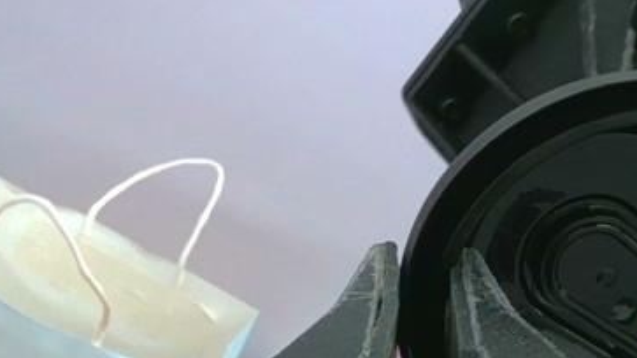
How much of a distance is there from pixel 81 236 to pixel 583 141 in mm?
483

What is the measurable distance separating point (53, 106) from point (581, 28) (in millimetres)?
722

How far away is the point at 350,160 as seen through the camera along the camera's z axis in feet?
2.719

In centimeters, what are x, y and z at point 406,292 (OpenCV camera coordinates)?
(1.6, 2.0, 13.7)

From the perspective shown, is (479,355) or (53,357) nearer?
(479,355)

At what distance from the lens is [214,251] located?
873 millimetres

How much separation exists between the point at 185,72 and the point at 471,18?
62.0 cm

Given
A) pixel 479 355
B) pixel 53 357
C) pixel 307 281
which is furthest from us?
pixel 307 281

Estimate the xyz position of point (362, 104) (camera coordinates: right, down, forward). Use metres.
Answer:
(0.049, -0.079, 0.804)

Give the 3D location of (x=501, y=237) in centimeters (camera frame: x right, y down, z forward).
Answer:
(3.6, 1.1, 14.4)

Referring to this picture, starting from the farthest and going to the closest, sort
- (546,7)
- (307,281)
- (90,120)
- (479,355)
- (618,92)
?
1. (307,281)
2. (90,120)
3. (546,7)
4. (618,92)
5. (479,355)

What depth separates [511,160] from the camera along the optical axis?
12.9 cm

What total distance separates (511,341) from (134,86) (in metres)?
0.752

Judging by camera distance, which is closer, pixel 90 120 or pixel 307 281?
pixel 90 120

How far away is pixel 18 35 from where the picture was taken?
0.792 m

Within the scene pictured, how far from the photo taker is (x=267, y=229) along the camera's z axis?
2.826ft

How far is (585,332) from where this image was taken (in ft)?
0.487

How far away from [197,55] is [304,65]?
4.23 inches

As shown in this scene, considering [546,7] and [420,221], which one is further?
[546,7]

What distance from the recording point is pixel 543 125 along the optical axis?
0.126 m

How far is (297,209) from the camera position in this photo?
0.852 meters

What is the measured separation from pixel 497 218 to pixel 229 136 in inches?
27.31

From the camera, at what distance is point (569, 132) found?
12.6 centimetres
